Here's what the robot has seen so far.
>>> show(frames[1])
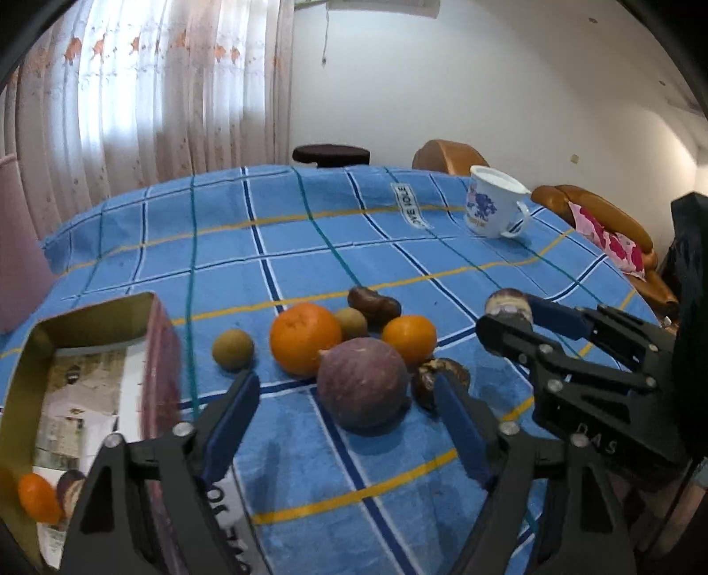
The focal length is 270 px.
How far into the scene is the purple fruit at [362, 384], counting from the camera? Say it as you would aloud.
Twelve centimetres.
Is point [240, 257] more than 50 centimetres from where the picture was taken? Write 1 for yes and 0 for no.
0
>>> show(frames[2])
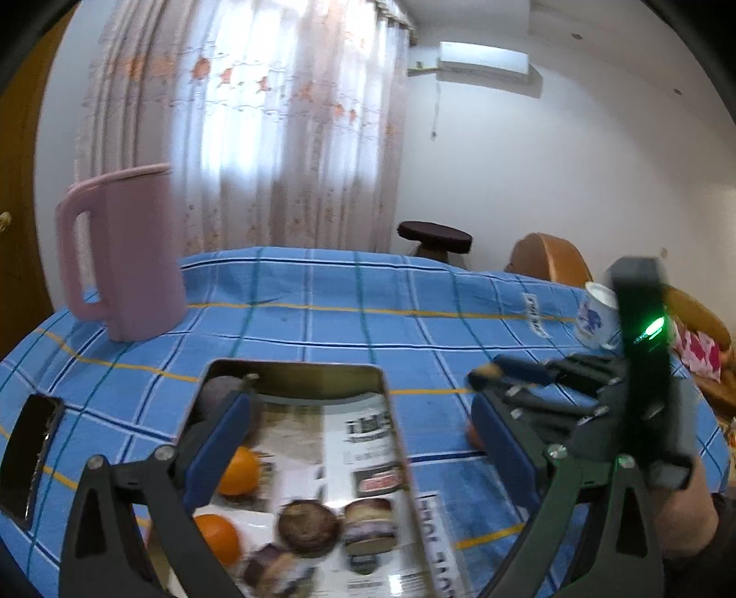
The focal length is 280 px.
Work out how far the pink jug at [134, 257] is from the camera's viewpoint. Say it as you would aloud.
Twenty-five centimetres.
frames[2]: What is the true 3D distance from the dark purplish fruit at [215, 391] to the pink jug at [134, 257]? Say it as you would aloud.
Twenty-one centimetres.
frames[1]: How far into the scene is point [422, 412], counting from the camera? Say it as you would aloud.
Sixteen centimetres.
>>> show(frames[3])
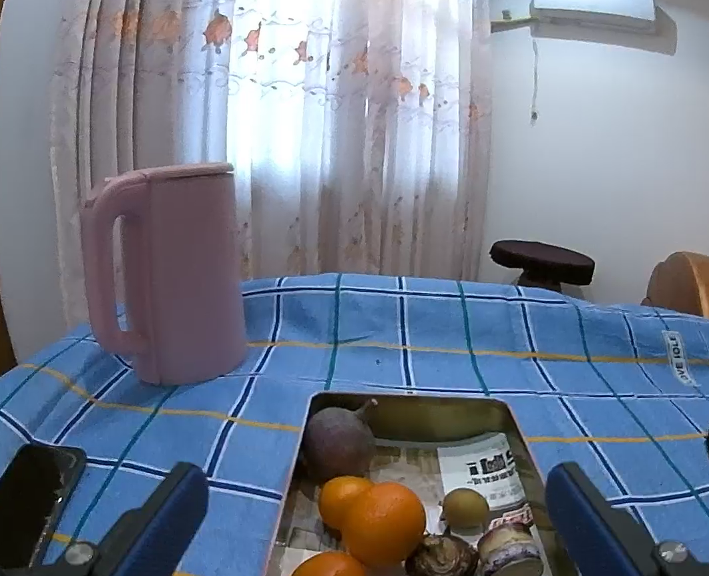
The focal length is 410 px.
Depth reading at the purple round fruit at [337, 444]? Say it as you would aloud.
Twenty-four centimetres.
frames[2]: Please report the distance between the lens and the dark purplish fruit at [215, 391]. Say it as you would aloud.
Eighteen centimetres.
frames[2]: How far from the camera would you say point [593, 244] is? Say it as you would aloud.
One hundred eighty-six centimetres.
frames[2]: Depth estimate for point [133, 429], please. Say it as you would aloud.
Seventeen centimetres.
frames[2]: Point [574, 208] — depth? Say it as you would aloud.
One hundred eighty-three centimetres.
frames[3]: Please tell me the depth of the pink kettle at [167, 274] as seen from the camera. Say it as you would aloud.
Thirty-six centimetres.
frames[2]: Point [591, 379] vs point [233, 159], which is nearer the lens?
Point [591, 379].
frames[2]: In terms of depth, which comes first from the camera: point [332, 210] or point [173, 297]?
Point [173, 297].
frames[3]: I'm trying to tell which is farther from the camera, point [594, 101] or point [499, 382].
Point [594, 101].
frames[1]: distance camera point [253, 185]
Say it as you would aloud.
Thirty-three centimetres.
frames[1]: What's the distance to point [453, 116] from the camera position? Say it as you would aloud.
One hundred eighty-five centimetres.
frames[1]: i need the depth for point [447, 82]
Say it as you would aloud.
One hundred sixty-five centimetres.
